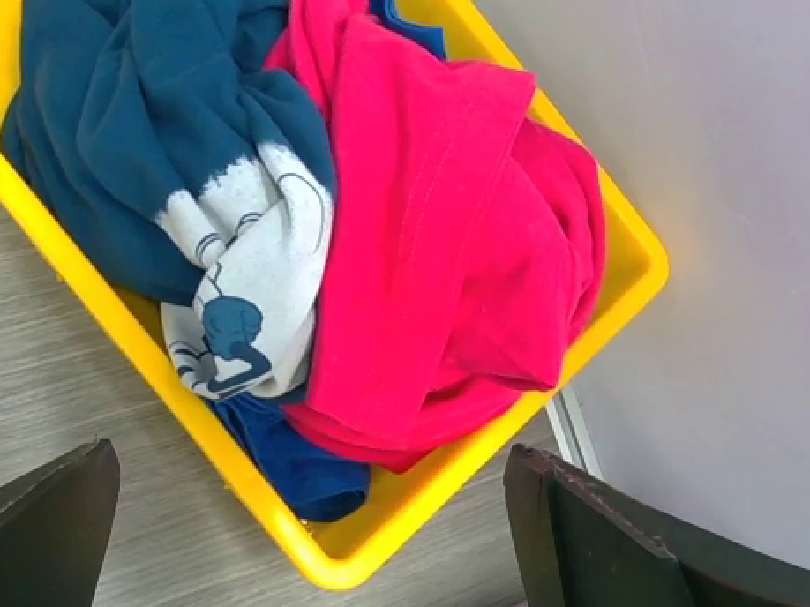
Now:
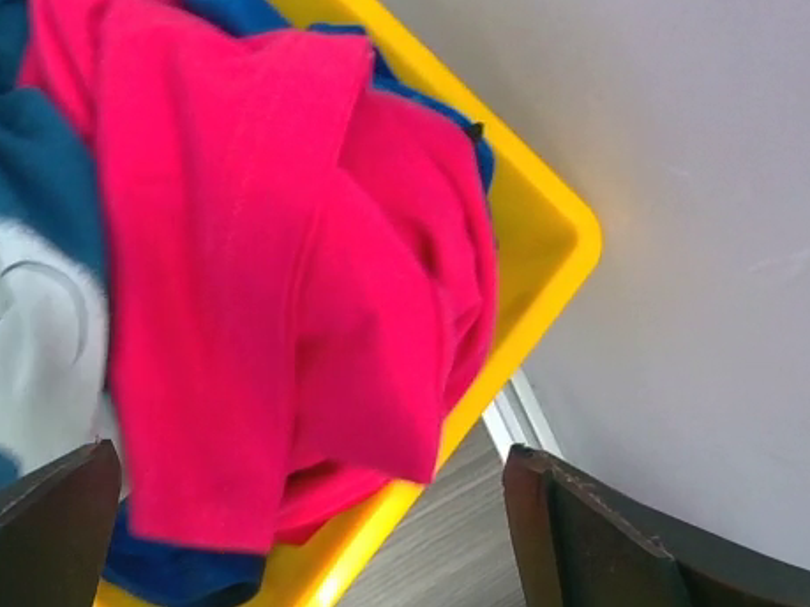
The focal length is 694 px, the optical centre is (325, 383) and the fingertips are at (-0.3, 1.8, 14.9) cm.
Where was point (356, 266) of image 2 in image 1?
[519, 223]
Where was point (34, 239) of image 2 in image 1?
[299, 161]
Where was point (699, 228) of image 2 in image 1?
[750, 262]
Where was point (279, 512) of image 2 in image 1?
[416, 420]
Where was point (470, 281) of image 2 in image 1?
[588, 259]
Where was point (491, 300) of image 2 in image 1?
[599, 278]
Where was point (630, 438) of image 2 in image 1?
[666, 447]
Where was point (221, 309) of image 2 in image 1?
[414, 241]
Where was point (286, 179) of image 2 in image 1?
[476, 155]
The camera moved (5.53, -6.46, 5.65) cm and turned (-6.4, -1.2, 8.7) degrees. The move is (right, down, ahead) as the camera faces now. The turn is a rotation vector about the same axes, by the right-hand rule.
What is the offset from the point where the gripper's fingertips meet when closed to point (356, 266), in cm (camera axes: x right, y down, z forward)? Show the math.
Same point in image 1: (519, 223)
Lens distortion: small
Corrected for the turn = (519, 223) rotated by (6.4, 1.2, -8.7) degrees = (508, 108)
Disparity in y = 108 − 266 = -158 px
Pixels from centre = 108 − 383 = -275 px
Depth = (focal length × move down − pixels from centre × move ahead) ÷ disparity = (694 × (-6.46) − (-275) × 5.65) ÷ (-158) = (-4483.24 − (-1553.75)) ÷ (-158) = -2929.49 ÷ (-158) = 18.5 cm
Right of the camera = (x − centre x) × depth ÷ focal length = (356 − 325) × 18.5 ÷ 694 = 0.8 cm
Down from the camera = (y − centre y) × depth ÷ focal length = (266 − 383) × 18.5 ÷ 694 = -3.1 cm
Offset = (right, down, depth) − fingertips = (0.8, -3.1, 18.5) − (-0.3, 1.8, 14.9) = (1.1, -4.9, 3.6) cm
If I closed now, would that point be between the fingertips? no
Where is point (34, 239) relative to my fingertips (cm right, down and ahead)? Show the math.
Same point in image 1: (299, 161)
Lens distortion: small
Corrected for the turn = (299, 161) rotated by (6.4, 1.2, -8.7) degrees = (272, 78)
Disparity in x = 272 − 34 = 238 px
Pixels from centre = 272 − 325 = -53 px
Depth = (focal length × move right − pixels from centre × move ahead) ÷ disparity = (694 × 5.53 − (-53) × 5.65) ÷ 238 = (3837.82 − (-299.45)) ÷ 238 = 4137.27 ÷ 238 = 17.4 cm
Right of the camera = (x − centre x) × depth ÷ focal length = (34 − 325) × 17.4 ÷ 694 = -7.3 cm
Down from the camera = (y − centre y) × depth ÷ focal length = (239 − 383) × 17.4 ÷ 694 = -3.6 cm
Offset = (right, down, depth) − fingertips = (-7.3, -3.6, 17.4) − (-0.3, 1.8, 14.9) = (-7.0, -5.4, 2.5) cm
If I closed now, would that point be between the fingertips? no
